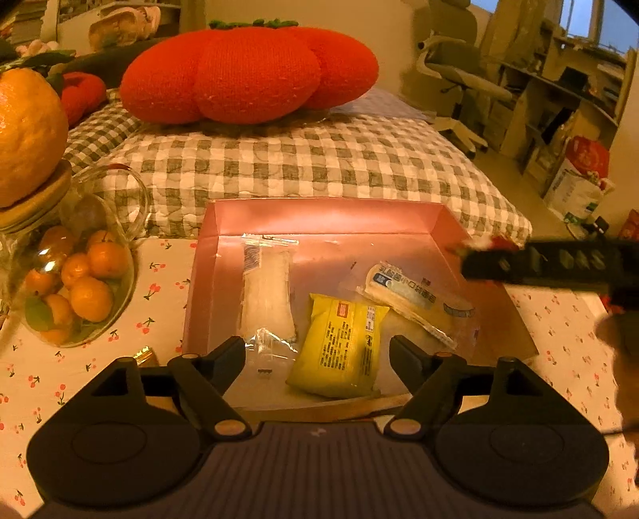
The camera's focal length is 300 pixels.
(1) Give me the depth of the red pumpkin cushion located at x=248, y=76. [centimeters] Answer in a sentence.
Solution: The camera is separated from the red pumpkin cushion located at x=248, y=76 by 23.9 centimeters.
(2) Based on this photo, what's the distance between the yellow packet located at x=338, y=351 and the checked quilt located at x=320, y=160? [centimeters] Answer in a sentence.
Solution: In the real scene, the yellow packet located at x=338, y=351 and the checked quilt located at x=320, y=160 are separated by 20.7 centimeters, point to point.
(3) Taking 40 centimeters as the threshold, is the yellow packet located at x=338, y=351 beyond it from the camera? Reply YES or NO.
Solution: NO
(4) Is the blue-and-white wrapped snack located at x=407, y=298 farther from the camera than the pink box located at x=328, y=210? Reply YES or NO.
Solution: NO
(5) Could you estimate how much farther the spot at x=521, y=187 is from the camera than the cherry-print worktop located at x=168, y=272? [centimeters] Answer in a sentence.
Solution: The spot at x=521, y=187 is more remote from the camera than the cherry-print worktop located at x=168, y=272 by 117.6 centimeters.
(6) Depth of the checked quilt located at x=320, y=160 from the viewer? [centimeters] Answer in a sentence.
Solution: The checked quilt located at x=320, y=160 is at a depth of 30.6 centimeters.
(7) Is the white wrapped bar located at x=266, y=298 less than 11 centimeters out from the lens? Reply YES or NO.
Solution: NO
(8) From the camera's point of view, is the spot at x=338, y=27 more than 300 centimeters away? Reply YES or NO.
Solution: NO
